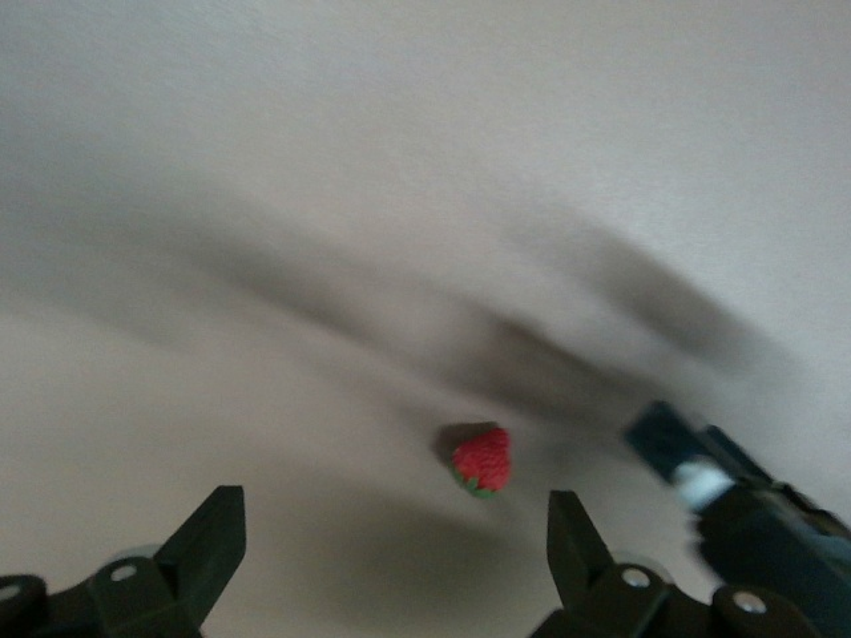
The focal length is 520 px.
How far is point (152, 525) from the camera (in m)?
0.281
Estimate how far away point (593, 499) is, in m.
0.303
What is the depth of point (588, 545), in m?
0.119
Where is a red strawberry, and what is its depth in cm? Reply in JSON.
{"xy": [480, 459], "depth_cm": 27.1}
